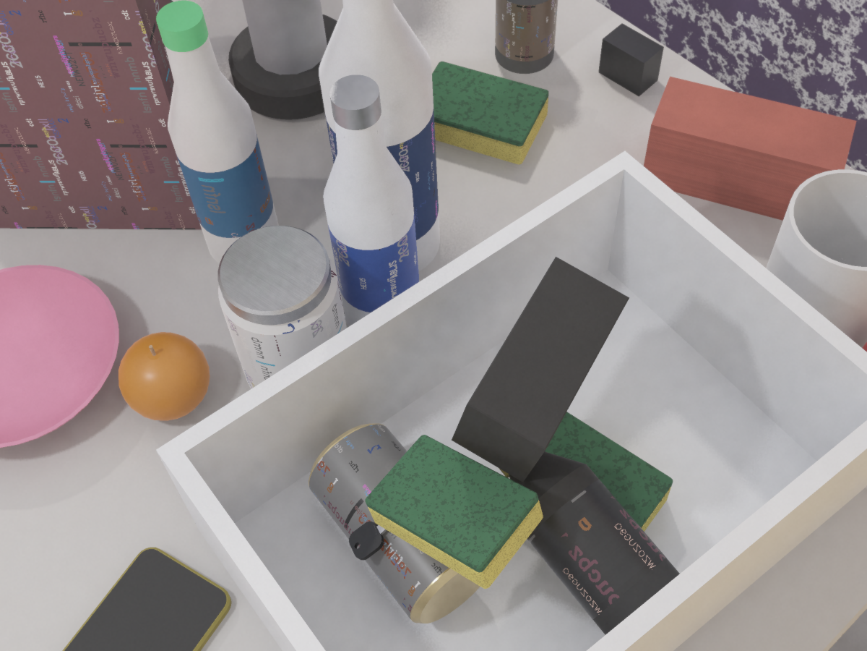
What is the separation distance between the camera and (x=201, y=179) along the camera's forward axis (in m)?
0.785

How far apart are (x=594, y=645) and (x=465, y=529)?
96 mm

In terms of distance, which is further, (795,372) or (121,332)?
(121,332)

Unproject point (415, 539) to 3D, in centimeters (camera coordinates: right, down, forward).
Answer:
(-1.0, 12.5, 63.3)

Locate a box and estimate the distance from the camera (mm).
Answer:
(539,369), 631 mm

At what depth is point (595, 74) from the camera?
0.981 m

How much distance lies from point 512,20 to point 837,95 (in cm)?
45.4

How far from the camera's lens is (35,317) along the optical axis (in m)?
0.844

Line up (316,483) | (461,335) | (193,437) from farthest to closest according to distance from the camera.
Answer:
1. (461,335)
2. (316,483)
3. (193,437)

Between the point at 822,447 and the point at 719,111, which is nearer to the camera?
the point at 822,447

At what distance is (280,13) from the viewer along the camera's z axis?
35.03 inches

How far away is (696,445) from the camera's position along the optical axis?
0.766 metres

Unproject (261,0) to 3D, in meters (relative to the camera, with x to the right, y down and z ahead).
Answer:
(-0.140, -0.264, 0.880)

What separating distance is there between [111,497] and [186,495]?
15.2cm

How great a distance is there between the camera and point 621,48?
942 mm

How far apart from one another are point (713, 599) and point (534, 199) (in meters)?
0.378

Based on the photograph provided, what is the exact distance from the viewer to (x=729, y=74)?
1303 mm

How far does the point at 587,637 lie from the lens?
0.693 metres

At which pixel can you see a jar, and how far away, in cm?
(278, 298), 70.1 cm
